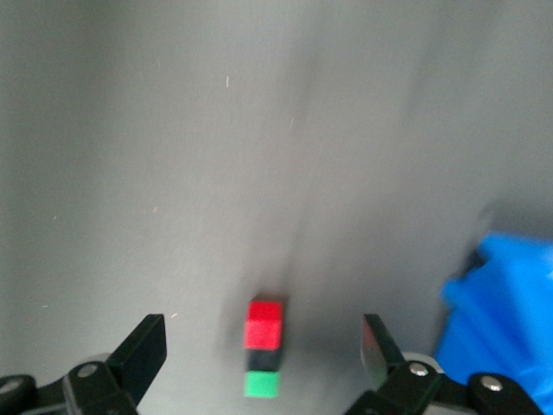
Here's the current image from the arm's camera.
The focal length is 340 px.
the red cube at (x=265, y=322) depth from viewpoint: 34.9 centimeters
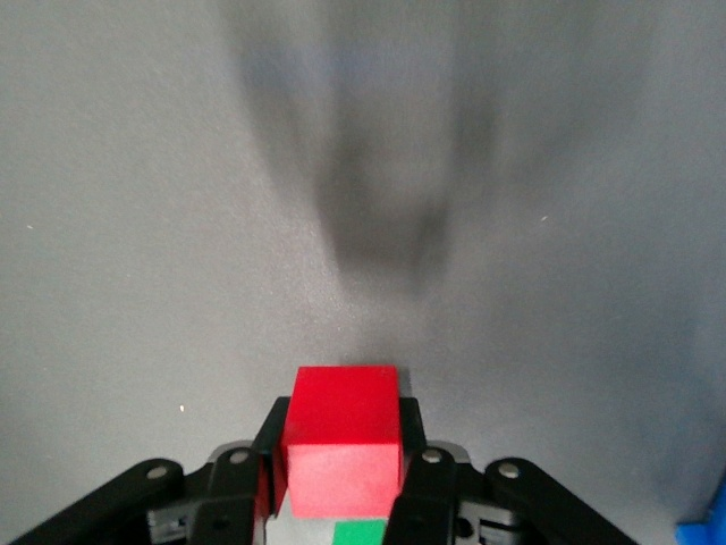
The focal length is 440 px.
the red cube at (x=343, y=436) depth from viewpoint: 12.6 centimeters
